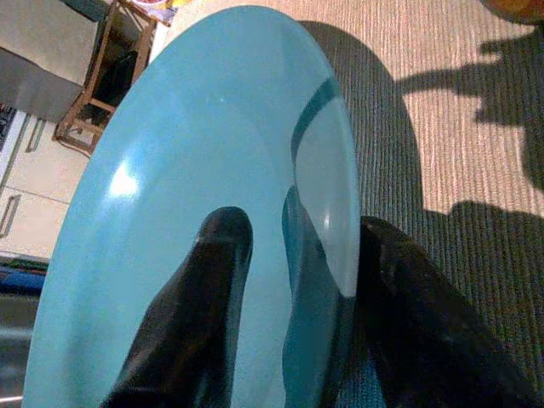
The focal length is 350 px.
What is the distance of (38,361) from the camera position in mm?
206

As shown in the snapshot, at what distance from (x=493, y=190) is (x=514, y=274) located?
0.022 metres

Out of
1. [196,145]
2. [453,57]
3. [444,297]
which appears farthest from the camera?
[196,145]

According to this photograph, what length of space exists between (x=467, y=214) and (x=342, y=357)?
0.171 ft

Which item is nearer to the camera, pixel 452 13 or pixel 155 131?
pixel 452 13

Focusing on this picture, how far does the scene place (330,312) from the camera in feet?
0.232

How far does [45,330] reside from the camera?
0.707 feet

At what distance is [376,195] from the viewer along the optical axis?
0.108 metres

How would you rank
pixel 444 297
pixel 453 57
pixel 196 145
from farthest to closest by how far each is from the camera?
pixel 196 145, pixel 453 57, pixel 444 297

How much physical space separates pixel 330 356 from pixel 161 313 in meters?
0.034

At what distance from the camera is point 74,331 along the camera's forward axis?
0.692 feet

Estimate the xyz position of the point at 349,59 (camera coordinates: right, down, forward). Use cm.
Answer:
(3.1, -5.5, 13.5)

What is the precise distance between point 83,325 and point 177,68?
0.535 ft

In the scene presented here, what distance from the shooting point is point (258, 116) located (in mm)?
143

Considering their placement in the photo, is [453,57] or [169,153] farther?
[169,153]

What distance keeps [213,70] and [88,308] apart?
0.534 feet

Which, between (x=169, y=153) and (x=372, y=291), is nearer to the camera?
(x=372, y=291)

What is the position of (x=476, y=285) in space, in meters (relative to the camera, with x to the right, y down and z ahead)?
(0.050, 0.021, 0.083)

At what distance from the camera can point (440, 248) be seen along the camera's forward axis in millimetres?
91

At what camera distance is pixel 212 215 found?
92 mm

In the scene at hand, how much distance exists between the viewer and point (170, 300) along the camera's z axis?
0.065m

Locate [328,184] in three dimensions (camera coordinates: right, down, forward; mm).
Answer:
(15, -4, 89)
